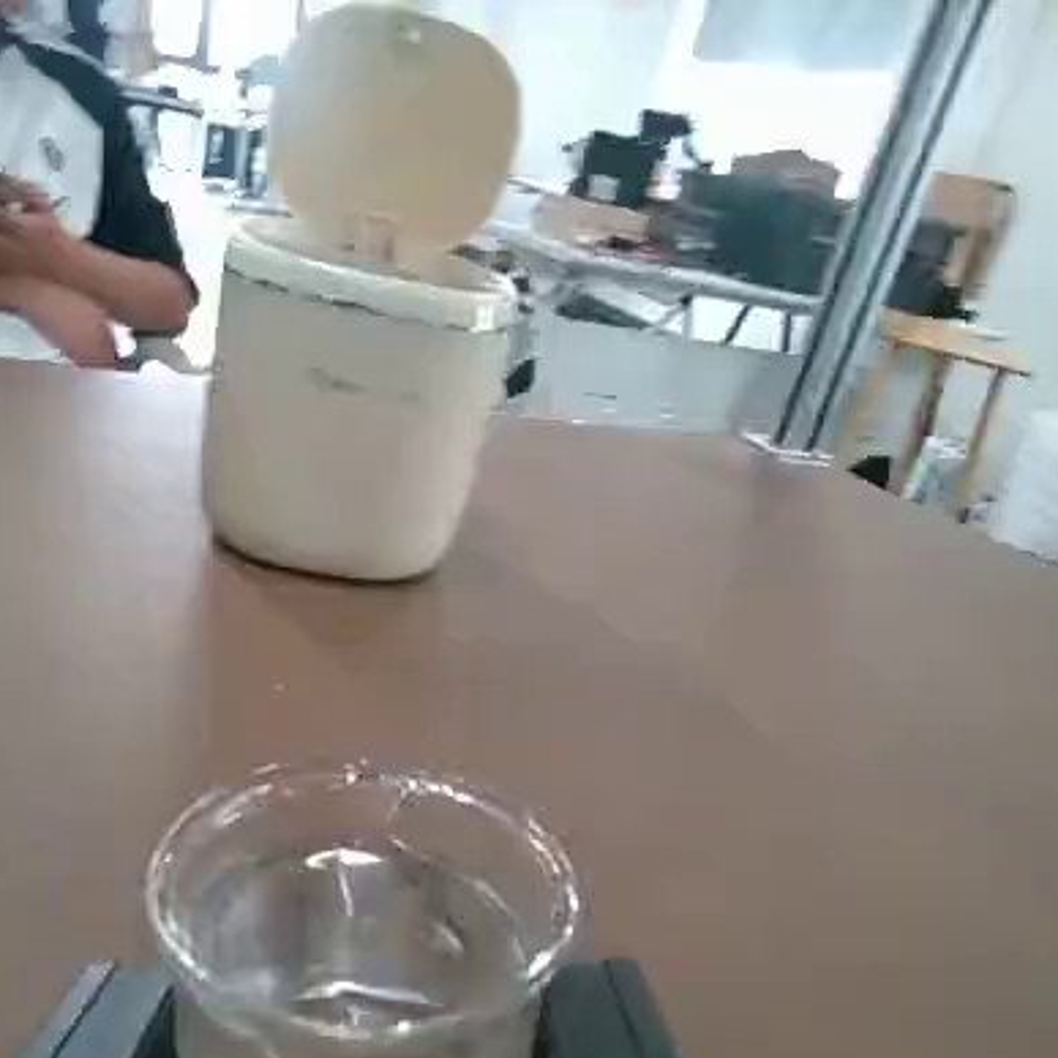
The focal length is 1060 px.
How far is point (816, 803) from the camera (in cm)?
40.1
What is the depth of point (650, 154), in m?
2.520
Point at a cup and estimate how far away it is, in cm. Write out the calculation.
Location: (331, 1056)
Edge pixels: (178, 1036), (530, 1036)
Apparent size = 530 − 178 = 352 px
True size ≈ 4.3 cm
Distance = focal length × true size ÷ apparent size = 1060 × 4.3 ÷ 352 = 12.9 cm
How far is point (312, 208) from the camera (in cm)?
50.6
